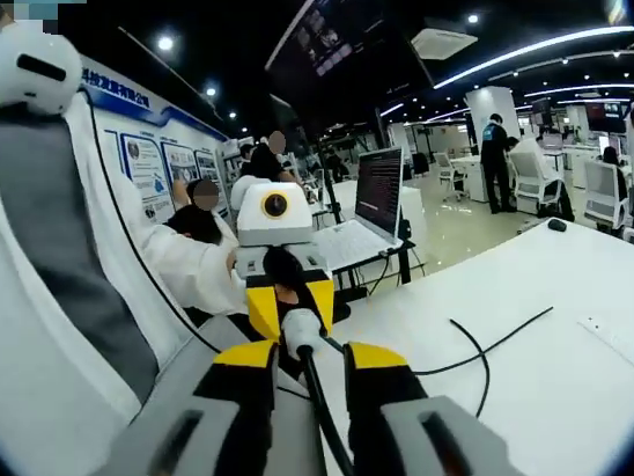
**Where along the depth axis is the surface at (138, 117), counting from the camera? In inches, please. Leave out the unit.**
68.8

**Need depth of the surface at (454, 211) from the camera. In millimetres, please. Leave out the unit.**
3429

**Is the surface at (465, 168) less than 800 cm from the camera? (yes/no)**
yes

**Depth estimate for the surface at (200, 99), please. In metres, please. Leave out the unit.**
3.041

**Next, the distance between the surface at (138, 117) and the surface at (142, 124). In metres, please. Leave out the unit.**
0.105

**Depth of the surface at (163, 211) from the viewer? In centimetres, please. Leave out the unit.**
205.1

